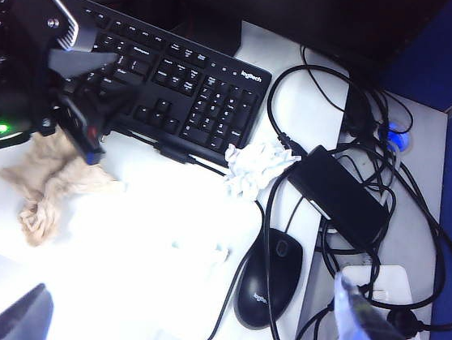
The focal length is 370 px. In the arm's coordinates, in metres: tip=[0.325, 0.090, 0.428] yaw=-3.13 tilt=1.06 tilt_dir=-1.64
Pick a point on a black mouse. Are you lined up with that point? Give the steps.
Black mouse: pixel (251, 307)
Where the gripper would land if lowered straight down: (175, 332)
Gap right in the image ≈ 0.077 m
Gap up in the image ≈ 0.024 m
Image right, in the arm's axes = (cos(yaw), sin(yaw)) = (cos(-3.13), sin(-3.13)) = (-1.000, -0.012)
Image up, in the arm's axes = (-sin(yaw), cos(yaw)) = (0.012, -1.000)
Move = gap right · image right + gap up · image up = 0.077 · (-1.000, -0.012) + 0.024 · (0.012, -1.000) = (-0.077, -0.025) m
New position = tip + move = (0.325, 0.090) + (-0.077, -0.025) = (0.248, 0.065) m
Length of the move = √((-0.077)² + (-0.025)²) = 0.081 m
Lined up (within 0.02 m)? 0.081 ≥ 0.02, so no
